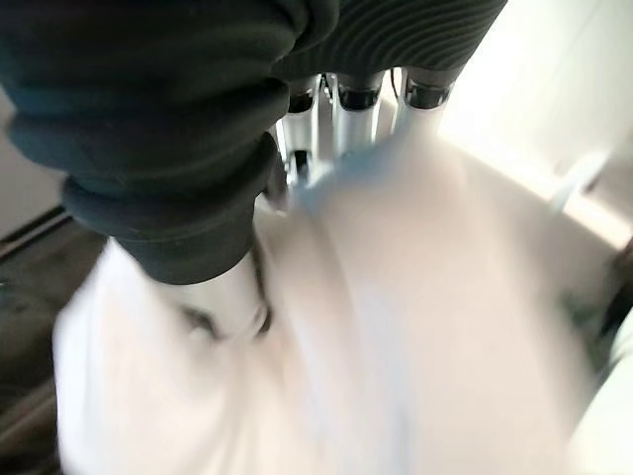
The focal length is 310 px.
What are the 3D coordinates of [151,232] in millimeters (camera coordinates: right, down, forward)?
(-27, -4, 57)

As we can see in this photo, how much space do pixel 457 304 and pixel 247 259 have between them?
7.1cm

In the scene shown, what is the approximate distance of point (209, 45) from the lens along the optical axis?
0.118ft

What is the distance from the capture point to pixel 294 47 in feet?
0.154

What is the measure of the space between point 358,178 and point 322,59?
0.052 m

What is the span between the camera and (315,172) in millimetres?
116

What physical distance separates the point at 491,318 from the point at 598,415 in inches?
3.21

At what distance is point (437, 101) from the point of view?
0.306 feet

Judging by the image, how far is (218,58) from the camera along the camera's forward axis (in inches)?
1.50

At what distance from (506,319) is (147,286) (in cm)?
11.4

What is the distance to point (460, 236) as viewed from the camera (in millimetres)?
111

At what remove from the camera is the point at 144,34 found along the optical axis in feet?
0.104

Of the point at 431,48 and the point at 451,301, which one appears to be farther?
the point at 451,301

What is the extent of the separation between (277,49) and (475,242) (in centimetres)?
9.7

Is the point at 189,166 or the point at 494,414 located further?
the point at 494,414

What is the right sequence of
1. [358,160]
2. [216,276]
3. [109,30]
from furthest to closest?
[358,160] → [216,276] → [109,30]

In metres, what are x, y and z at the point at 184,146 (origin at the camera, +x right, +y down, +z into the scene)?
(-0.016, -0.014, 0.042)

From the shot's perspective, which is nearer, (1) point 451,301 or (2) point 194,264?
(2) point 194,264

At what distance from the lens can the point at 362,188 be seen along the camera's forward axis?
0.368 ft

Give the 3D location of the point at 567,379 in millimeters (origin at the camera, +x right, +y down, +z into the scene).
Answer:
(113, 54, 132)

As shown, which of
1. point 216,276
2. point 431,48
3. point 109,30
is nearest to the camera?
point 109,30

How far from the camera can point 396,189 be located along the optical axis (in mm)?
112

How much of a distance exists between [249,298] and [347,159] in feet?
0.202
